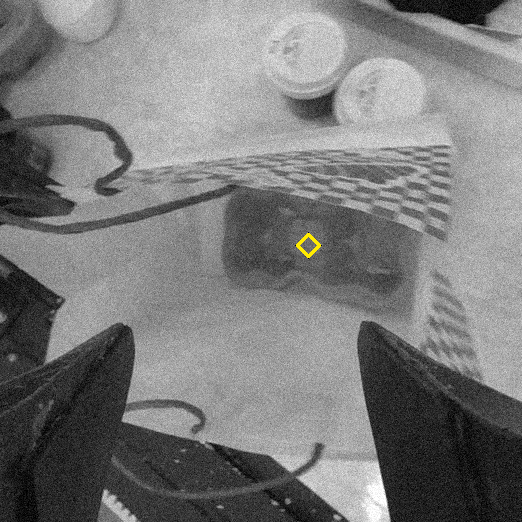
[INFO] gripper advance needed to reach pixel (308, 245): 24.1 cm.
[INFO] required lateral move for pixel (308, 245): Right.
